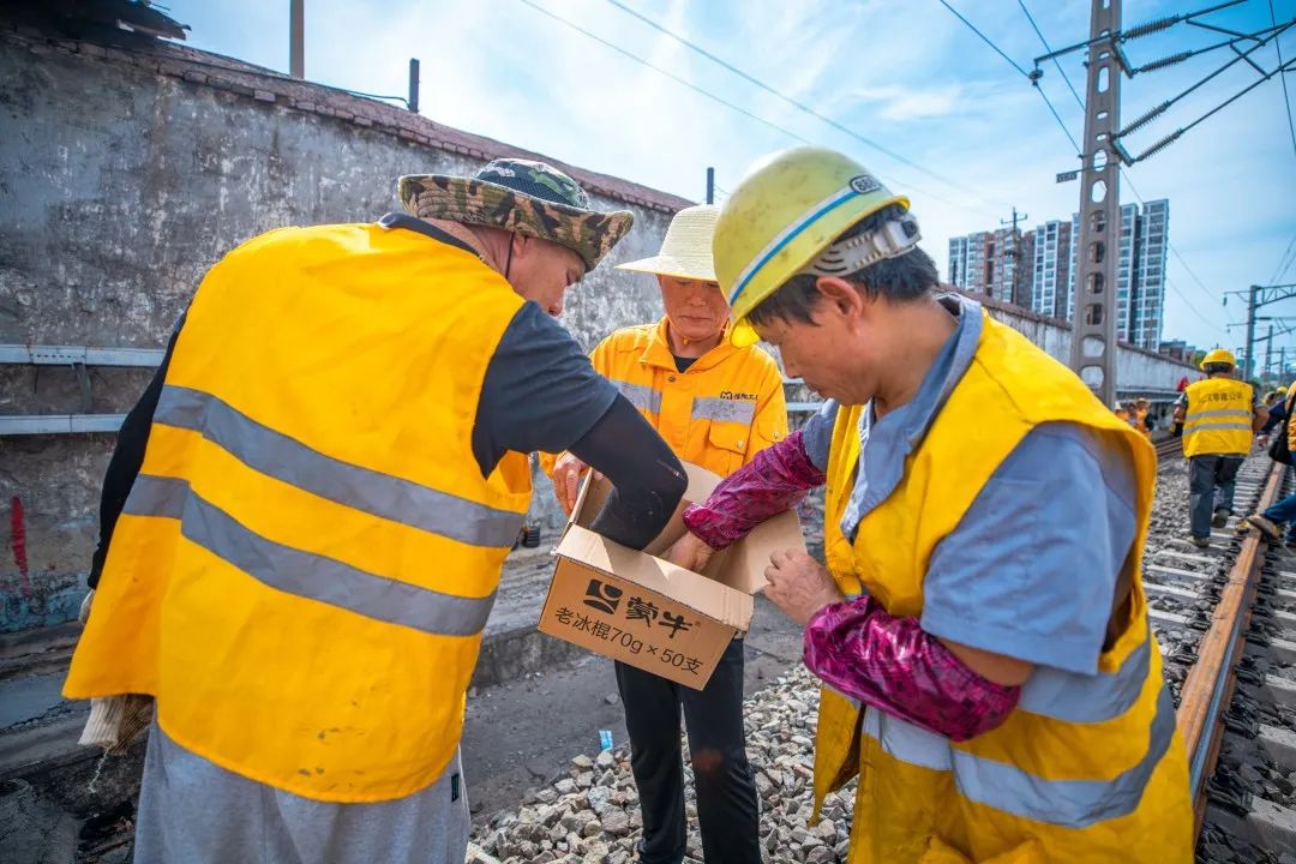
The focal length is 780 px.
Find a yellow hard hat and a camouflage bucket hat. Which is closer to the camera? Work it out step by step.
Yellow hard hat: pixel (789, 223), depth ≈ 98.1 cm
Camouflage bucket hat: pixel (519, 207), depth ≈ 111.5 cm
Depths: 98.1 < 111.5
Answer: yellow hard hat
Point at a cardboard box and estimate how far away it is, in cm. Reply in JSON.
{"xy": [659, 591], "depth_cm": 125.8}
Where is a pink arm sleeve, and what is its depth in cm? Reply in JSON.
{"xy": [901, 670], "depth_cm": 90.5}
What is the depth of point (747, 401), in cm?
181.2
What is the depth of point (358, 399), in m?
0.95
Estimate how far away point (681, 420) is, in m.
1.83
